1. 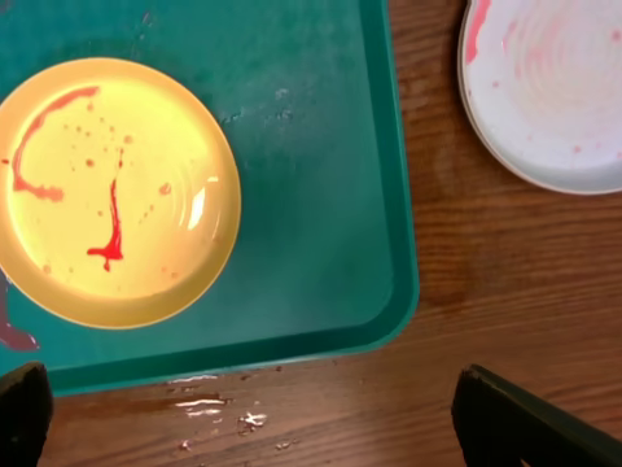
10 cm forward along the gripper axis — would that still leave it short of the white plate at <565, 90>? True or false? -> True.
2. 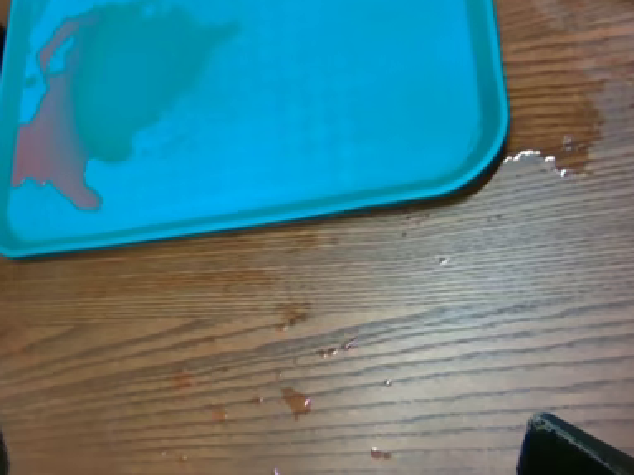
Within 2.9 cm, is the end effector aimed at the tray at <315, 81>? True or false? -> False.
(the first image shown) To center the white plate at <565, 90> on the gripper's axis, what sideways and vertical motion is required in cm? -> The in-plane displacement between the gripper axis and the white plate at <565, 90> amounts to 21.1 cm to the right and 4.2 cm up.
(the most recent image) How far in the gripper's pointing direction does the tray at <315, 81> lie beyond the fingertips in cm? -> The axial distance from the jaws to the tray at <315, 81> is 31.3 cm.
